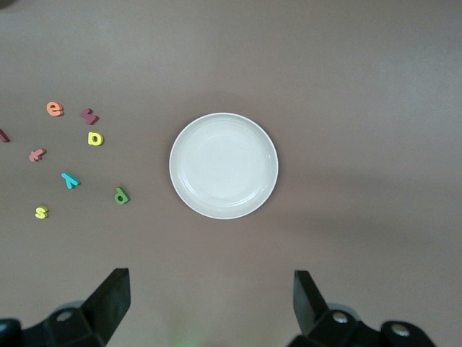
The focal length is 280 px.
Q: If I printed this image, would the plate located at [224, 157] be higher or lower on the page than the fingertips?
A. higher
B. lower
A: A
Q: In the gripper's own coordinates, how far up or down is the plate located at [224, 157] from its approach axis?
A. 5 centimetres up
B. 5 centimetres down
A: A
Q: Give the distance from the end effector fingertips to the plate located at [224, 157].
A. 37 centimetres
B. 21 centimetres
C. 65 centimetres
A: A
